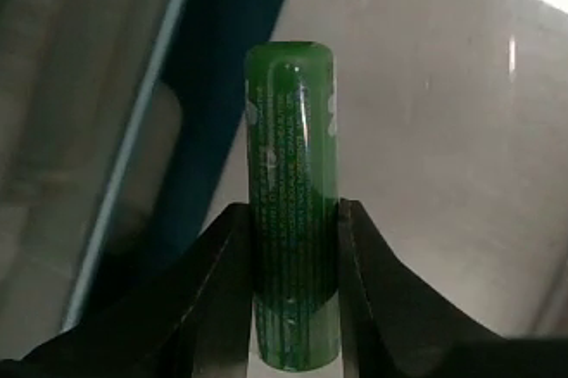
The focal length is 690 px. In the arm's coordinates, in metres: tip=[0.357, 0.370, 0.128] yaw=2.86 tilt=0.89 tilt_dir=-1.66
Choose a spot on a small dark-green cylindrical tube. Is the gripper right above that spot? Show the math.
Small dark-green cylindrical tube: at (290, 125)
Where the gripper would land: (297, 217)
Gap right in the image ≈ 0.003 m
Gap up in the image ≈ 0.021 m
Image right, in the arm's axes = (cos(yaw), sin(yaw)) = (cos(2.86), sin(2.86)) = (-0.961, 0.278)
Image up, in the arm's axes = (-sin(yaw), cos(yaw)) = (-0.278, -0.961)
Move = gap right * image right + gap up * image up = 0.003 * (-0.961, 0.278) + 0.021 * (-0.278, -0.961) = (-0.009, -0.019) m
Target = tip + move = (0.357, 0.370) + (-0.009, -0.019) = (0.348, 0.351) m
Distance to move = sqrt((-0.009)^2 + (-0.019)^2) = 0.021 m
Lined up (within 0.02 m)? 0.021 >= 0.02, so no
